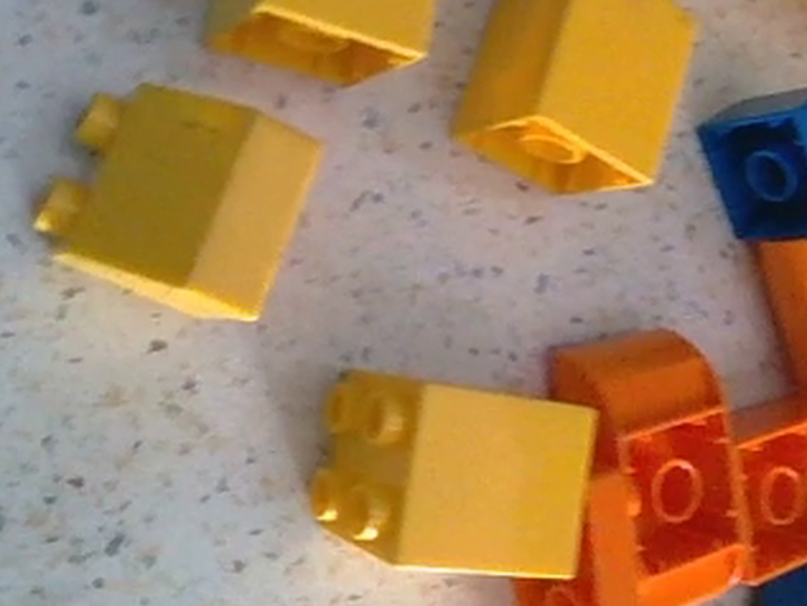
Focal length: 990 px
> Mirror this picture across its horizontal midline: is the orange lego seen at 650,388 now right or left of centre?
right
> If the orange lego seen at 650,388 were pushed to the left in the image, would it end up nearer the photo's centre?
yes
